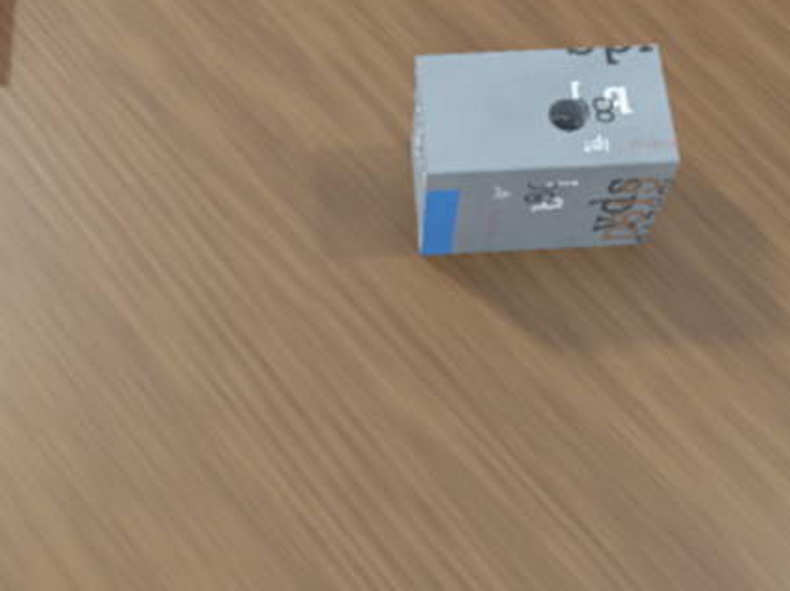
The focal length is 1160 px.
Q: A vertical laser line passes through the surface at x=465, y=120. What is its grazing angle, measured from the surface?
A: 90°
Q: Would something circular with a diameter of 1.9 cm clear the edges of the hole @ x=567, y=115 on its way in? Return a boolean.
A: false
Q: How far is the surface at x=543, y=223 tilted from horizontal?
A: 90°
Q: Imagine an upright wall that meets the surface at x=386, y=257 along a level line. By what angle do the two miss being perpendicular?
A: 0°
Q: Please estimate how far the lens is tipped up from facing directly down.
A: 25°
